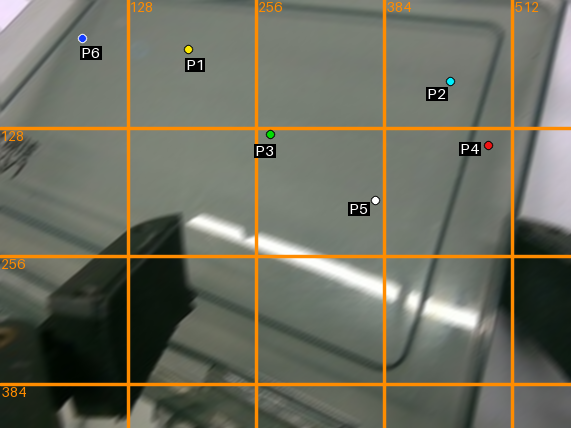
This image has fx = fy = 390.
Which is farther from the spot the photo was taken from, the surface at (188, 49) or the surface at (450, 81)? The surface at (188, 49).
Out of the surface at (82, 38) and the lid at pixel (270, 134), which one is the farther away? The surface at (82, 38).
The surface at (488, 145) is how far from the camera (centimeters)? 10.7 cm.
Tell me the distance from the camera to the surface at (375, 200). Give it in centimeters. 11.1 cm.
